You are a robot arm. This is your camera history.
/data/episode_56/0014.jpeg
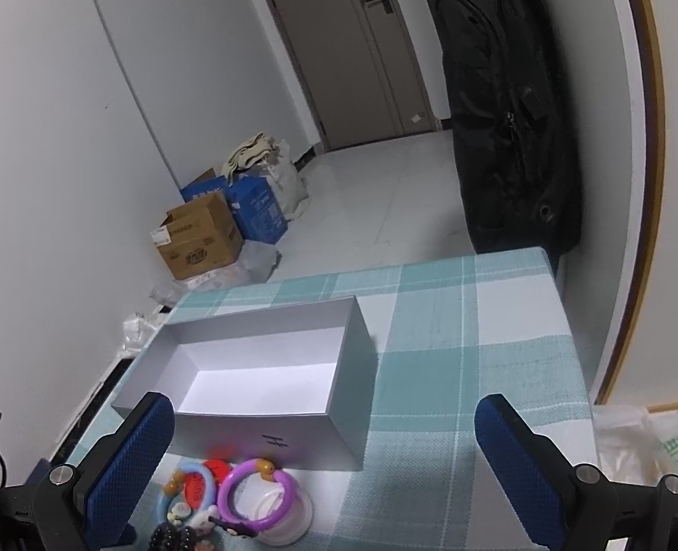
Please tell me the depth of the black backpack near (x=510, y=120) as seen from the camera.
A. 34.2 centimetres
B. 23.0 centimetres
A. 34.2 centimetres

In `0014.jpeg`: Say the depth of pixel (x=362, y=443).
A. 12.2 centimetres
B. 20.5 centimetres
B. 20.5 centimetres

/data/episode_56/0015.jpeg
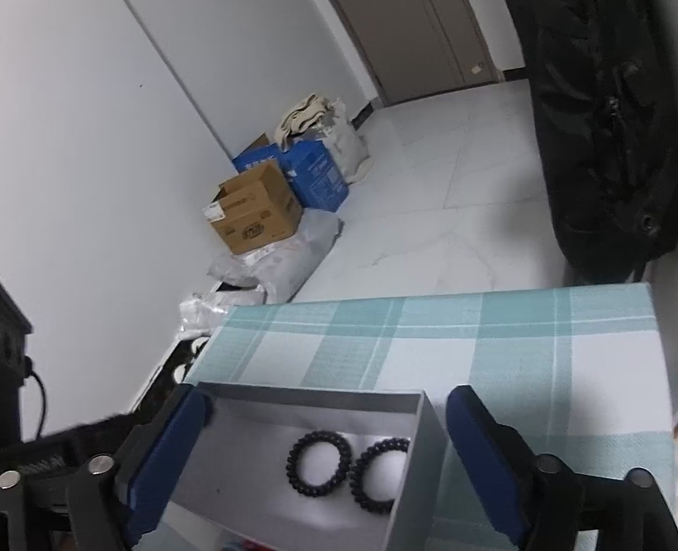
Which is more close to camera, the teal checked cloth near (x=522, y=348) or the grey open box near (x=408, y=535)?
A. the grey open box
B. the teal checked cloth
A. the grey open box

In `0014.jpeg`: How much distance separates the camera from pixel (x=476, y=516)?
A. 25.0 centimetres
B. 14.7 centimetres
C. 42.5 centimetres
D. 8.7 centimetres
B. 14.7 centimetres

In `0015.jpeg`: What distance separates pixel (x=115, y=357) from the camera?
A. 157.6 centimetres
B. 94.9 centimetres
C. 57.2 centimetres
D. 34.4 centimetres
B. 94.9 centimetres

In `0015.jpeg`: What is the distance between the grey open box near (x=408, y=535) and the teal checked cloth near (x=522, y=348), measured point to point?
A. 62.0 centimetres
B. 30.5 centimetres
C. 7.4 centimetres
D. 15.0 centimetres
D. 15.0 centimetres

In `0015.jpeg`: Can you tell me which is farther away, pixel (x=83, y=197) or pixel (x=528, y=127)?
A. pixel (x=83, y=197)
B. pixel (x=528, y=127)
B. pixel (x=528, y=127)

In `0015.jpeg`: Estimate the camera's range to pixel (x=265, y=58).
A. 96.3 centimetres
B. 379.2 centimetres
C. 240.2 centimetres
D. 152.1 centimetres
D. 152.1 centimetres

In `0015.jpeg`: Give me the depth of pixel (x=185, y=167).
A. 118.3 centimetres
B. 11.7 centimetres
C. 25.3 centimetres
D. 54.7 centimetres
A. 118.3 centimetres

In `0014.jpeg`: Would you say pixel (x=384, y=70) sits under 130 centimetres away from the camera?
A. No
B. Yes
A. No

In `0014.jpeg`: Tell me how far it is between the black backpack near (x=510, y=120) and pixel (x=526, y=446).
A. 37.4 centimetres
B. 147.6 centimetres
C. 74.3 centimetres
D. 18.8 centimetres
A. 37.4 centimetres

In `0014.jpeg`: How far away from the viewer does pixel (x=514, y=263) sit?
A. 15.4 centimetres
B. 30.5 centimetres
B. 30.5 centimetres

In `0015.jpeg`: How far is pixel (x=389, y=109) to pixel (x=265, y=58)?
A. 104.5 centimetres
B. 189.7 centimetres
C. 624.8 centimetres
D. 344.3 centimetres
A. 104.5 centimetres

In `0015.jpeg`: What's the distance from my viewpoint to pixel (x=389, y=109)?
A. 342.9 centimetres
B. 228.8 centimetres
B. 228.8 centimetres

